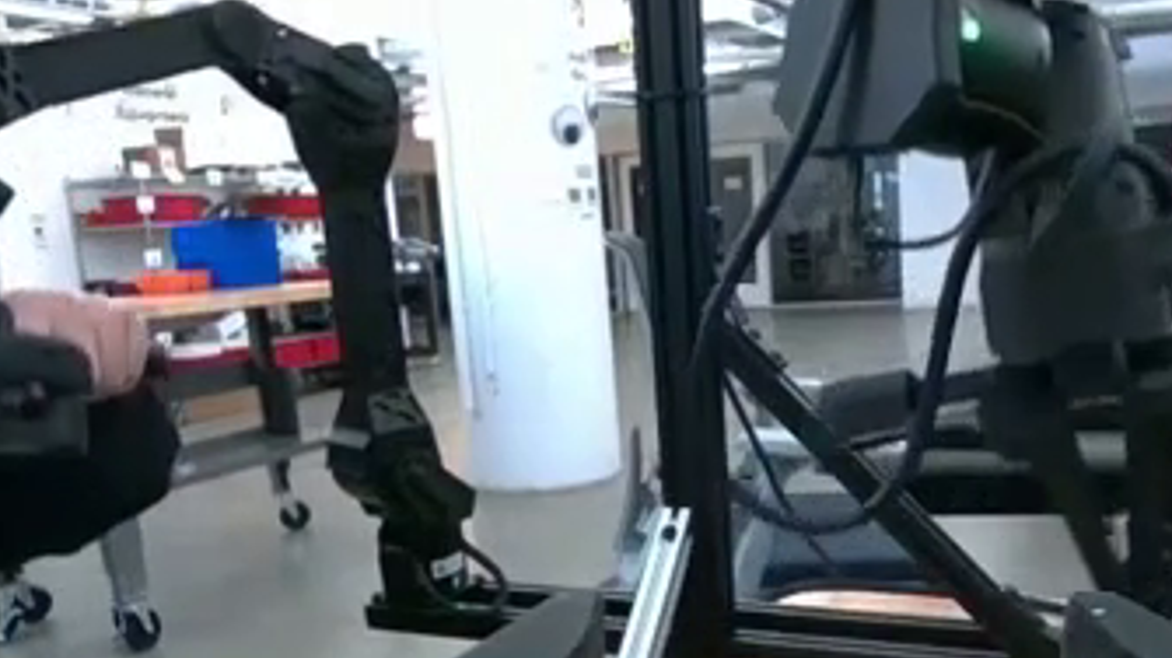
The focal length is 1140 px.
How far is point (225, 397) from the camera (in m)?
4.039
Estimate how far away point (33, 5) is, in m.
4.921
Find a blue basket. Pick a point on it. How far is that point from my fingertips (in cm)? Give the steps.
Where the fingertips would meet: at (834, 633), depth ~ 10.9 cm
Blue basket: at (229, 246), depth ~ 382.4 cm
Forward = object depth - fingertip depth = 382.4 - 10.9 = 371.5 cm
Right of the fingertips ~ -168.6 cm
Down from the fingertips ~ -67.4 cm
Straight-line distance = sqrt(forward**2 + right**2 + down**2) = sqrt(371.5**2 + (-168.6)**2 + (-67.4)**2) = 413.5 cm
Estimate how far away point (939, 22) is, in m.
0.321
